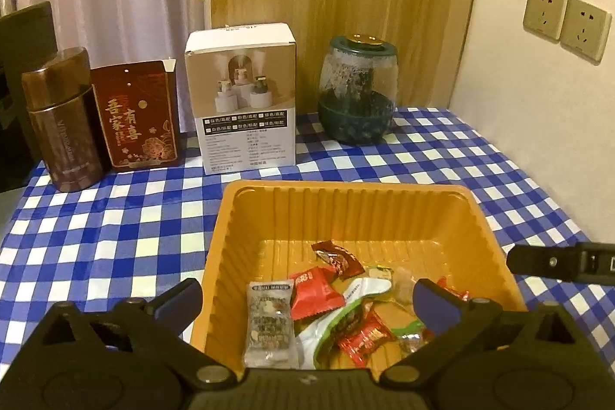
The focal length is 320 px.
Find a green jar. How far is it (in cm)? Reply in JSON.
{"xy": [358, 91], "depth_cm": 45.4}
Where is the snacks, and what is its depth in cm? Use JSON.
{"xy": [317, 306], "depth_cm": 27.3}
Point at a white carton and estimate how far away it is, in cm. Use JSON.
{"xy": [247, 98], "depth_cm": 38.9}
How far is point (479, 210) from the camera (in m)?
0.320
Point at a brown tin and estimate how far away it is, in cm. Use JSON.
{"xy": [63, 119], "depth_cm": 33.6}
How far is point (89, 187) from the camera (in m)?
0.409
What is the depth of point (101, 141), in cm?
41.0
